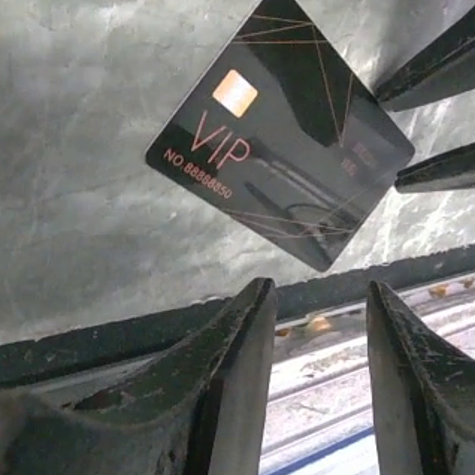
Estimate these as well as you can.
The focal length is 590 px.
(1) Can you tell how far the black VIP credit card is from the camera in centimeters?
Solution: 16.4 centimetres.
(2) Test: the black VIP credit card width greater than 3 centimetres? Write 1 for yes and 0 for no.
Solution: 1
